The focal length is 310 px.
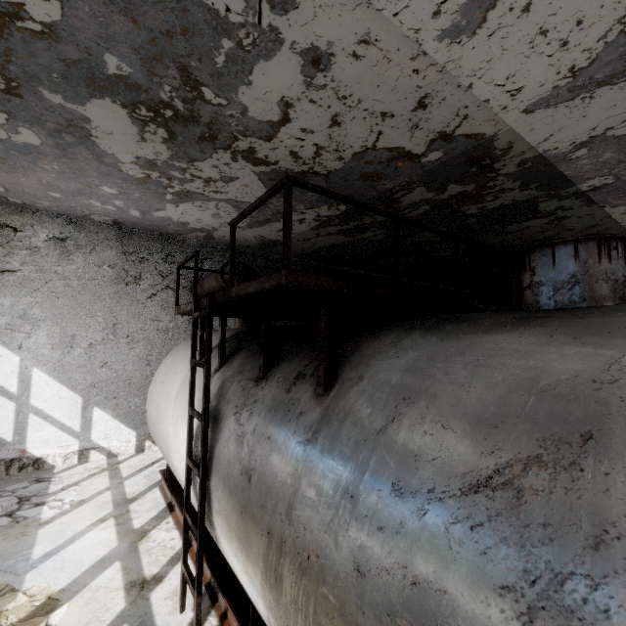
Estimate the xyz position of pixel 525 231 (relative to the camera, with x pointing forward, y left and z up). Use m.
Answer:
(9.70, -6.59, 2.53)

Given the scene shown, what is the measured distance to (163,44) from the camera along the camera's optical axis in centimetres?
367

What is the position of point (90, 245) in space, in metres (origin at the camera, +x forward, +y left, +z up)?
(9.13, 6.49, 1.98)

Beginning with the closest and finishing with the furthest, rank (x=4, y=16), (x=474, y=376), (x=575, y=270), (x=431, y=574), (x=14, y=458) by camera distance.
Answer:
(x=431, y=574) → (x=474, y=376) → (x=575, y=270) → (x=4, y=16) → (x=14, y=458)

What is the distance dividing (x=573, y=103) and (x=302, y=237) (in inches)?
287

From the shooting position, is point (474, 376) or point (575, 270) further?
point (575, 270)

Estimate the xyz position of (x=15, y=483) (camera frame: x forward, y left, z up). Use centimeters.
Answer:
(739, 703, -403)

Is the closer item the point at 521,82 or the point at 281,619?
the point at 281,619

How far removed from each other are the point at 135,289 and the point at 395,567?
1033 cm

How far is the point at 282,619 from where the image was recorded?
214 cm

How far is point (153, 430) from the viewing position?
6582 mm

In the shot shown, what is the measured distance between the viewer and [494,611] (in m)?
1.14

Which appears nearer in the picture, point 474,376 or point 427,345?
point 474,376

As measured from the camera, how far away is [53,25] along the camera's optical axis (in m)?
3.47

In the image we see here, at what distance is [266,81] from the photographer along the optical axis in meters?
4.18

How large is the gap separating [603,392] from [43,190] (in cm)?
1021

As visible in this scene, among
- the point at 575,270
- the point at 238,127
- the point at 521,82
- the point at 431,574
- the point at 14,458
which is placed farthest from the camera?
the point at 14,458

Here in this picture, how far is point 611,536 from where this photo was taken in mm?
1017

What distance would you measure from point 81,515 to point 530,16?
10.2 metres

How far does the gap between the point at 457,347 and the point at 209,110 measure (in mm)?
4917

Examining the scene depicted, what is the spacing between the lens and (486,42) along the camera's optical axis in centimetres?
360

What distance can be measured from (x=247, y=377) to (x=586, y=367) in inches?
121

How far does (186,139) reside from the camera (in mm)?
5418
